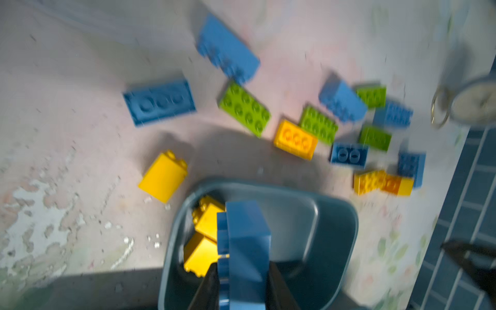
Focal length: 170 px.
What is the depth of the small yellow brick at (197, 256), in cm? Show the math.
Physical size: about 4.3 cm
Edges: (187, 271), (211, 240)
Size in the image = sqrt((211 - 187)^2 + (271 - 240)^2) = 39 px
Depth = focal length * physical size / size in the image = 170 * 4.3 / 39 = 18.7 cm
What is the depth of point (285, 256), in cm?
29.4
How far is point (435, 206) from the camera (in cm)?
46.5
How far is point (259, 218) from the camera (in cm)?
8.3
